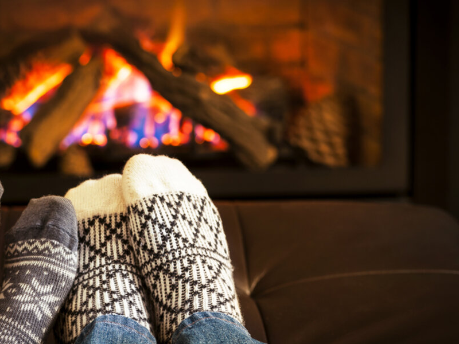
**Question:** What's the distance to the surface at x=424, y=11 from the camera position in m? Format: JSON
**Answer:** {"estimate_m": 1.32}

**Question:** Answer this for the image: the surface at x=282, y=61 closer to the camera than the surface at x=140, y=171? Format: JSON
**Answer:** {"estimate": false}

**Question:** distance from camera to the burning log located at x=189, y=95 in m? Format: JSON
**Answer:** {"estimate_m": 1.32}

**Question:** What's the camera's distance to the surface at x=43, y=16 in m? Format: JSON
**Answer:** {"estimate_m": 1.41}

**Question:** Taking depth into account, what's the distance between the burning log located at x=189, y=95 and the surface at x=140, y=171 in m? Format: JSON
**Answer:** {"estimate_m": 0.40}

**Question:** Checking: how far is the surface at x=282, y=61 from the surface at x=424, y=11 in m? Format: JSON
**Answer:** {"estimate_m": 0.27}

